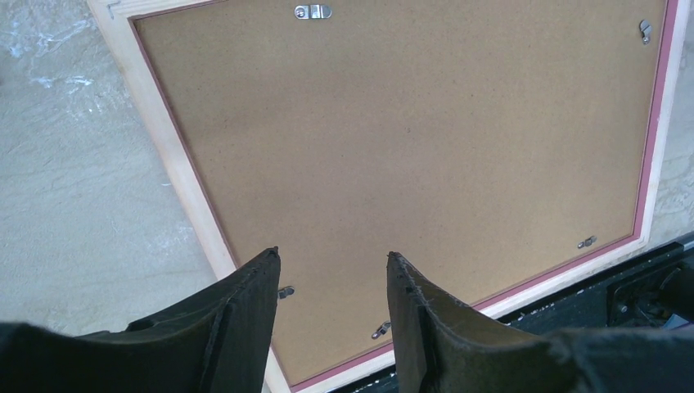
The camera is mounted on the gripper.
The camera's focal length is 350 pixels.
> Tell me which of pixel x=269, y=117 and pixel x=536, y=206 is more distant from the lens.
pixel x=536, y=206
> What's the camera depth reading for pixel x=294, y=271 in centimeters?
~28.2 centimeters
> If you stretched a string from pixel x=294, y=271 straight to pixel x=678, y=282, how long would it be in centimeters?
~49.8 centimeters
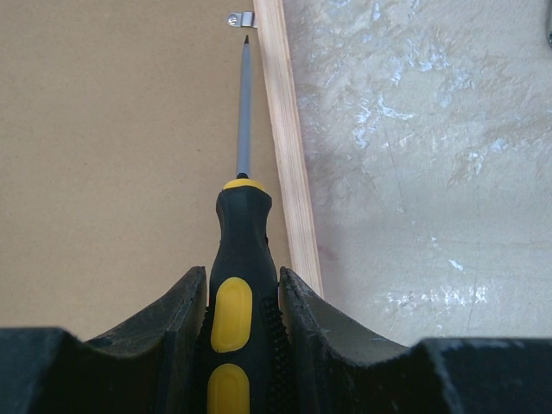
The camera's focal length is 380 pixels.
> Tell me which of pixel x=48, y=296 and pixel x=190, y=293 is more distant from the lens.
pixel x=48, y=296
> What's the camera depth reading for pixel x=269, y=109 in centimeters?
~22.3 centimeters
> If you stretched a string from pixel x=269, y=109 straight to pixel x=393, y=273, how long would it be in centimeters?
~12.1 centimeters
